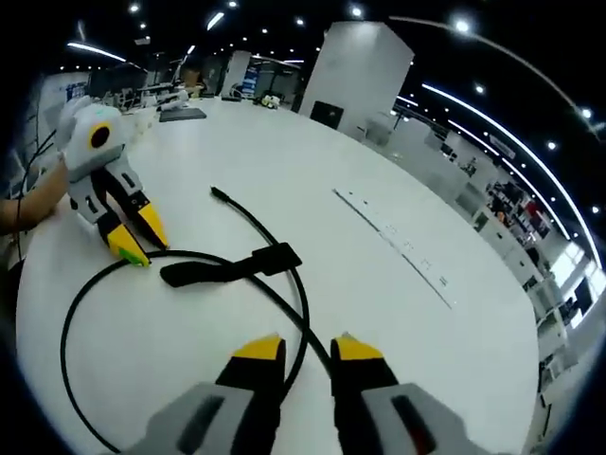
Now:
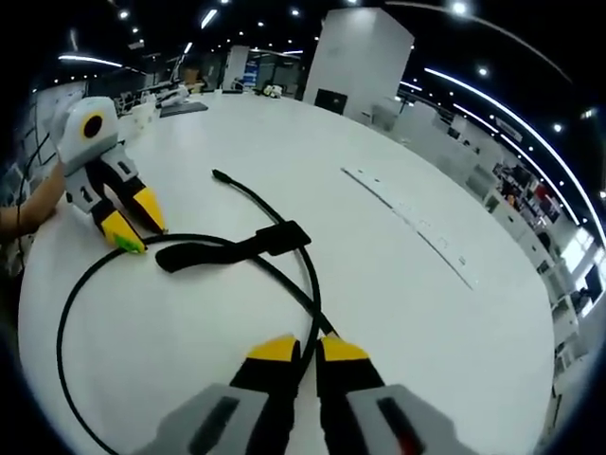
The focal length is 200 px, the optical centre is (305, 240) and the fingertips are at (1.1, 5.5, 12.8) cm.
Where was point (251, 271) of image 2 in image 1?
[247, 289]
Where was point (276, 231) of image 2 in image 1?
[271, 253]
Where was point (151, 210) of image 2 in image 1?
[154, 226]
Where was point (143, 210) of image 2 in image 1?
[147, 226]
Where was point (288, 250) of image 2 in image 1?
[280, 271]
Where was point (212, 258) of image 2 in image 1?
[212, 276]
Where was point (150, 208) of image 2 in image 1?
[153, 223]
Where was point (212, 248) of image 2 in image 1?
[212, 267]
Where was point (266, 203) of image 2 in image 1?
[260, 223]
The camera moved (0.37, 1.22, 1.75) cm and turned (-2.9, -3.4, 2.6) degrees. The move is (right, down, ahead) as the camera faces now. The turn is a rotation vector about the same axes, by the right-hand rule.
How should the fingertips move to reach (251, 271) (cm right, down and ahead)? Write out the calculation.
Same point in image 1: (247, 289)
Lens distortion: too large to triangulate
Estimated depth ~ 15.4 cm
Right of the camera ~ -4.4 cm
Down from the camera ~ 2.5 cm
Offset = (right, down, depth) - fingertips = (-4.4, 2.5, 15.4) - (1.1, 5.5, 12.8) = (-5.5, -3.0, 2.6) cm
Between the fingers? no
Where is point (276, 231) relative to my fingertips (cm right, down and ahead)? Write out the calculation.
Same point in image 1: (271, 253)
Lens distortion: small
Without the rotation = (271, 253) rotated by (2.9, 3.4, -2.6) degrees = (284, 244)
Shift in y = 244 - 231 = 13 px
Pixels from centre = 244 - 240 = 4 px
Depth = (focal length * move down - pixels from centre * move ahead) / shift = (200 * 1.22 - 4 * 1.75) / 13 = (244 - 7) / 13 = 237 / 13 = 18.2 cm
Right of the camera = (x - centre x) * depth / focal length = (276 - 305) * 18.2 / 200 = -2.6 cm
Down from the camera = (y - centre y) * depth / focal length = (231 - 240) * 18.2 / 200 = -0.8 cm
Offset = (right, down, depth) - fingertips = (-2.6, -0.8, 18.2) - (1.1, 5.5, 12.8) = (-3.7, -6.3, 5.4) cm
Between the fingers? no
